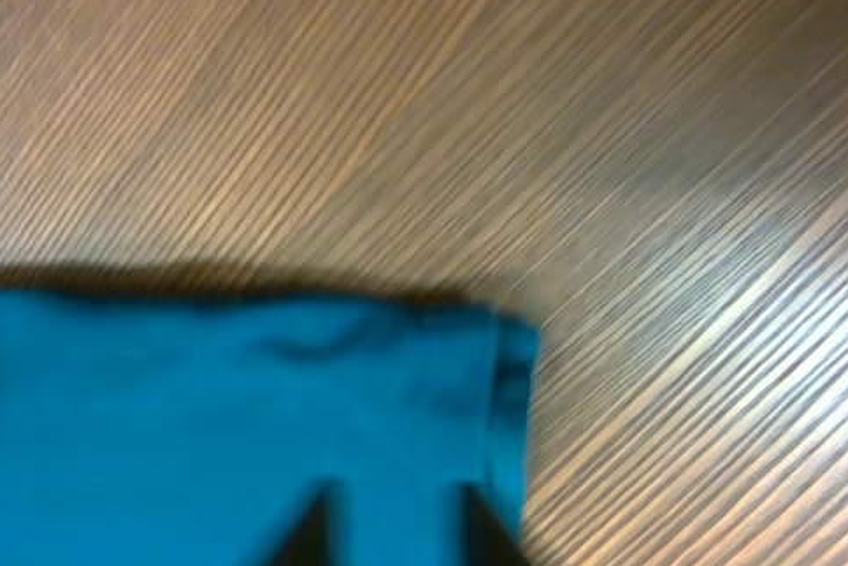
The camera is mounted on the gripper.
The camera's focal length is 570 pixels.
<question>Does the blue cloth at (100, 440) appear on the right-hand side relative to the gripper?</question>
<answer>Nope</answer>
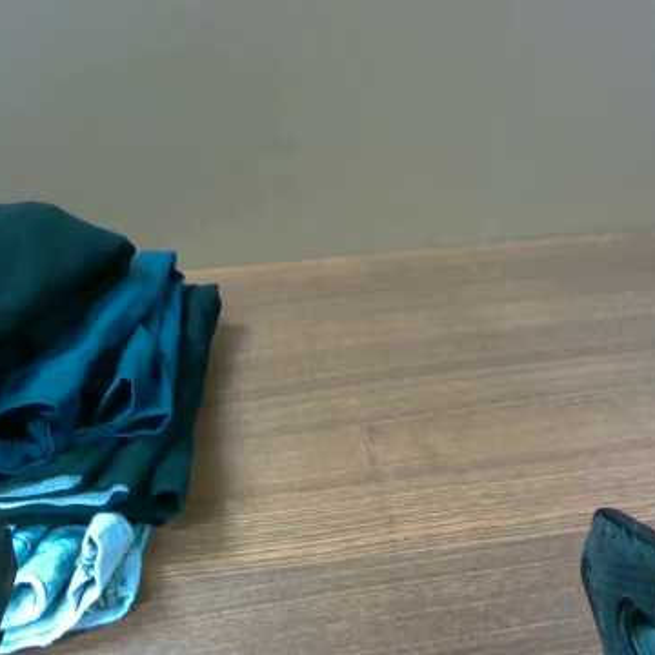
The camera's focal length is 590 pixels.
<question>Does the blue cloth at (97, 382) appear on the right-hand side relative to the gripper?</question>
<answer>Nope</answer>
